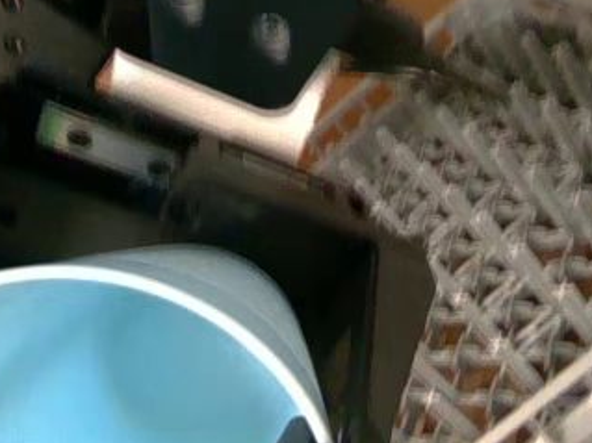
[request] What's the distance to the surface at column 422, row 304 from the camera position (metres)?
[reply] That's 0.148 metres.
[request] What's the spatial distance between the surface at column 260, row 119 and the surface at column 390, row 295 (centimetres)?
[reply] approx 5.3 centimetres
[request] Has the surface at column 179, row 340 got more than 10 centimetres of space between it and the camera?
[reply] yes
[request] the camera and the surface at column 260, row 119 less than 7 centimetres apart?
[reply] no
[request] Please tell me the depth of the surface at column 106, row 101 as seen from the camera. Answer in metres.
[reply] I'd estimate 0.150 metres.
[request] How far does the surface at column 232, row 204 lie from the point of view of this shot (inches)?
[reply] About 5.7 inches.
